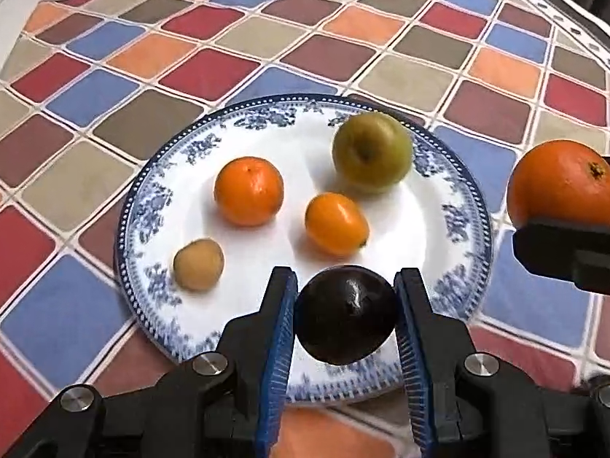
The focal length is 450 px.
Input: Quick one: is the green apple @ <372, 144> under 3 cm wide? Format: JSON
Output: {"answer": false}
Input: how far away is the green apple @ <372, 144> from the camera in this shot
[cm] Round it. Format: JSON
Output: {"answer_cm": 26}
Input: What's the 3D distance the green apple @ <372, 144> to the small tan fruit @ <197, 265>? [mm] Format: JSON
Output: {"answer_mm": 117}
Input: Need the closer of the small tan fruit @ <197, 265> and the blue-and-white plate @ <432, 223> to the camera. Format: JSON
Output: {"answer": "small tan fruit"}
